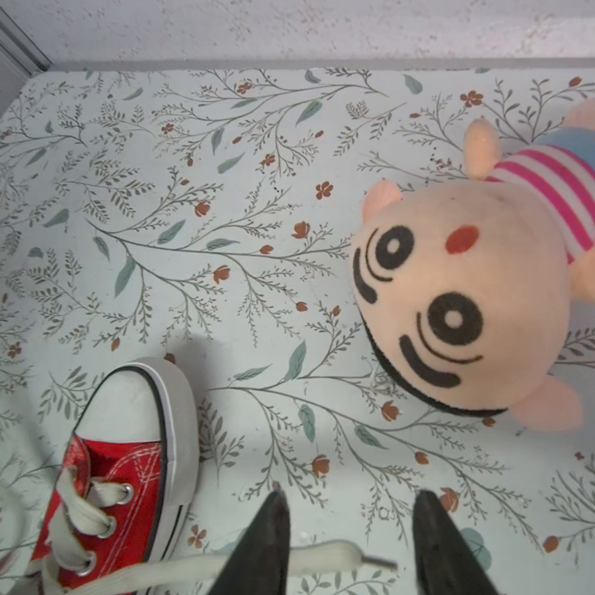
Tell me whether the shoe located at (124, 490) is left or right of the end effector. left
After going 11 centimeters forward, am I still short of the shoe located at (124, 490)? no
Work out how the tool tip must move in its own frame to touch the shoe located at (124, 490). left 13.0 centimeters / down 9.0 centimeters / forward 7.7 centimeters
